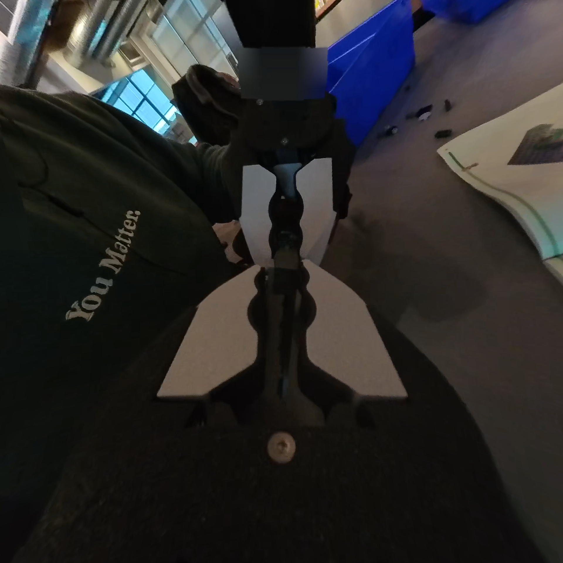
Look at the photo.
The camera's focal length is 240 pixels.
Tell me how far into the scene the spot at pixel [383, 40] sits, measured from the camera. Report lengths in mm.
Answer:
369 mm
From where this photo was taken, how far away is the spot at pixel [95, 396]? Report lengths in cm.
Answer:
17.2 cm
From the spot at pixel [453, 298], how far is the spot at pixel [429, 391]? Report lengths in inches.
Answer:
5.9 in
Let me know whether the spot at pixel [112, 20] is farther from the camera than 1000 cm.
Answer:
no
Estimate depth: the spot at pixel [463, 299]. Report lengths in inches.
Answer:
7.0 in
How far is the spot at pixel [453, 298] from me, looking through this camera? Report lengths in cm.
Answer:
18.2 cm
